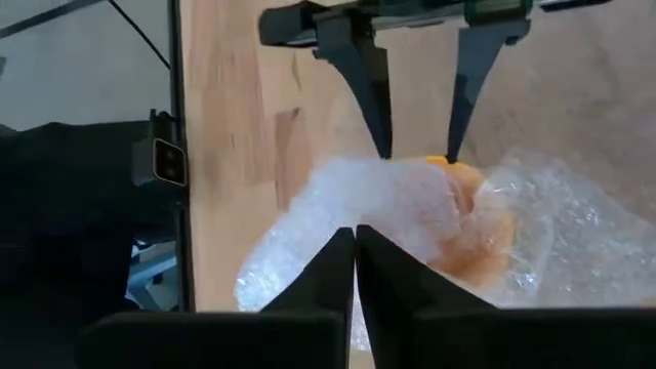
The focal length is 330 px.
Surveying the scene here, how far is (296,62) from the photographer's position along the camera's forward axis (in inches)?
14.22

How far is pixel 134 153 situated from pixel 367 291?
30.3cm

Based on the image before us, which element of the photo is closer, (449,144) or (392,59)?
(449,144)

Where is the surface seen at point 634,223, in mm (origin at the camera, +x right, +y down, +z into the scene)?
(233, 29, 248)

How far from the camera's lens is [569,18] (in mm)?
301

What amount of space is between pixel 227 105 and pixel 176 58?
4.25 inches

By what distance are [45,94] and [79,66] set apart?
7.59 inches

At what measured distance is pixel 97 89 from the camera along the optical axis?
136.8 cm

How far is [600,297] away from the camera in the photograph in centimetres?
24.1

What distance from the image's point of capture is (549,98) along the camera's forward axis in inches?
11.31

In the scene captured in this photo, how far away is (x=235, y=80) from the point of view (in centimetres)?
37.5

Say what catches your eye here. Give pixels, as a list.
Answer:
- bubble wrap (379, 200)

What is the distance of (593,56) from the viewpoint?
28.7cm

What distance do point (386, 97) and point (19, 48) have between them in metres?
2.10

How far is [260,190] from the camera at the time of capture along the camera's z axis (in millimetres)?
331

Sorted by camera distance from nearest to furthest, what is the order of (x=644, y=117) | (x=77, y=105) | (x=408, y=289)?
(x=408, y=289)
(x=644, y=117)
(x=77, y=105)

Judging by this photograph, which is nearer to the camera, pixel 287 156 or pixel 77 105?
pixel 287 156

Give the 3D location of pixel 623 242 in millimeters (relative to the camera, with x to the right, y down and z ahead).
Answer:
(223, 42, 247)
